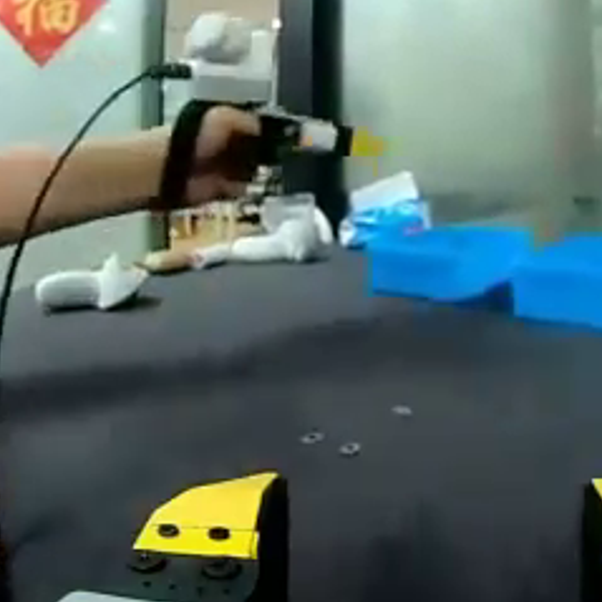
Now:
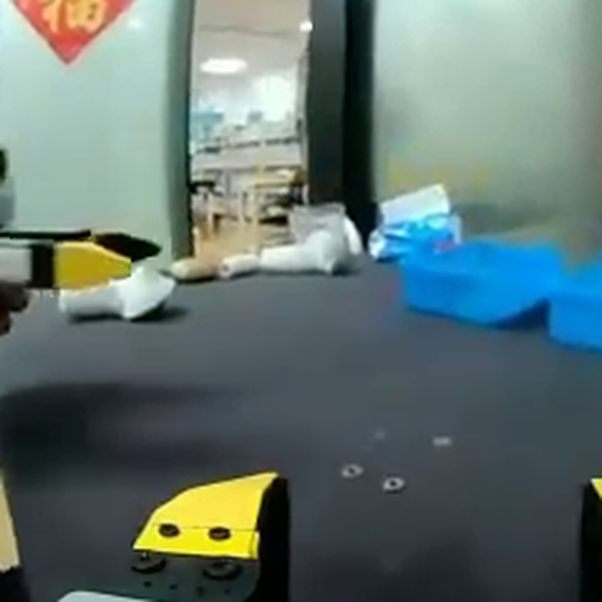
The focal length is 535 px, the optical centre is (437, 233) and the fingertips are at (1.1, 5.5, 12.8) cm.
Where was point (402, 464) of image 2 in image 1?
[370, 440]
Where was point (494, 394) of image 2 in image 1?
[459, 368]
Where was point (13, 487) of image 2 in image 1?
out of view
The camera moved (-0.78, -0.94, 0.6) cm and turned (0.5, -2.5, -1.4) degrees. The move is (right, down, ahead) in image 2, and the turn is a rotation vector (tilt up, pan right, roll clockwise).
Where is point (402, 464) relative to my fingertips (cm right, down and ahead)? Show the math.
Match in image 1: (370, 440)
Lens distortion: too large to triangulate
Depth by eye ≈ 25.8 cm
Right of the camera ≈ -1.9 cm
Down from the camera ≈ 12.0 cm
Offset = (right, down, depth) - fingertips = (-1.9, 12.0, 25.8) - (1.1, 5.5, 12.8) = (-3.0, 6.5, 13.0) cm
Between the fingers? no
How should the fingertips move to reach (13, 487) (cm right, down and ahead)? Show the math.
Match in image 1: out of view, so can't triangulate
Depth by eye ≈ 18.8 cm
Right of the camera ≈ -22.1 cm
Down from the camera ≈ 13.2 cm
Offset = (right, down, depth) - fingertips = (-22.1, 13.2, 18.8) - (1.1, 5.5, 12.8) = (-23.2, 7.7, 6.0) cm
Between the fingers? no
